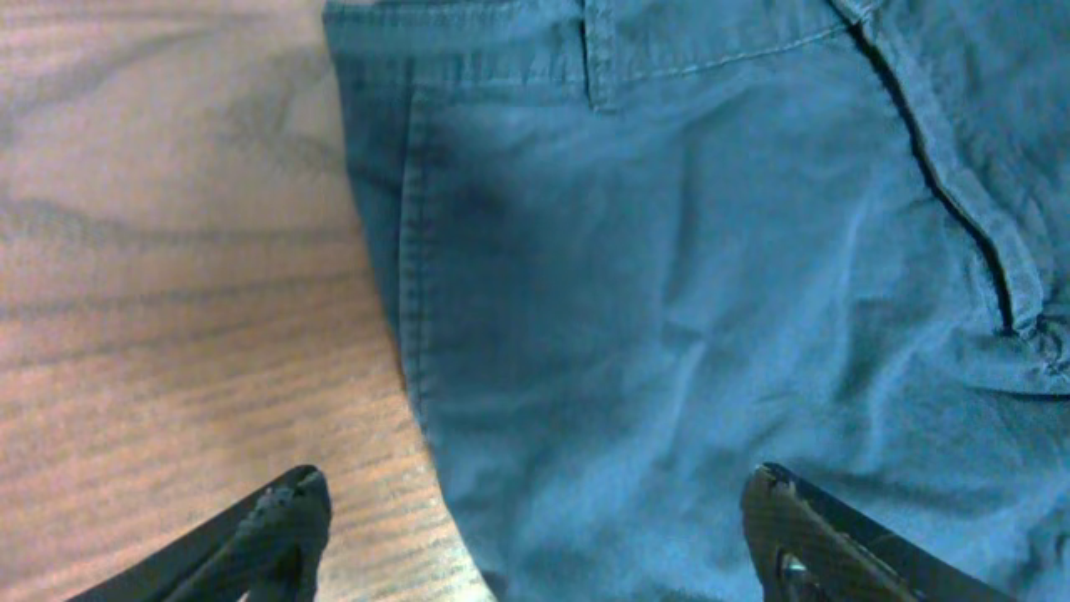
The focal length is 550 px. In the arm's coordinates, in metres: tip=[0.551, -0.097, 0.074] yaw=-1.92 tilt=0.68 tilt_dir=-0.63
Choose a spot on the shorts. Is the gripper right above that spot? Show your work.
Shorts: pixel (714, 199)
Spot straight below the gripper: (482, 455)
Error right in the image ≈ 0.084 m
Error up in the image ≈ 0.092 m
Image right, in the arm's axes = (cos(yaw), sin(yaw)) = (cos(-1.92), sin(-1.92)) = (-0.342, -0.940)
Image up, in the arm's axes = (-sin(yaw), cos(yaw)) = (0.940, -0.342)
Move = error right · image right + error up · image up = 0.084 · (-0.342, -0.940) + 0.092 · (0.940, -0.342) = (0.058, -0.110) m
Goal = tip + move = (0.551, -0.097) + (0.058, -0.110) = (0.609, -0.207) m
Length of the move = √(0.058² + (-0.110)²) = 0.124 m
Lined up (within 0.02 m)? 0.124 ≥ 0.02, so no
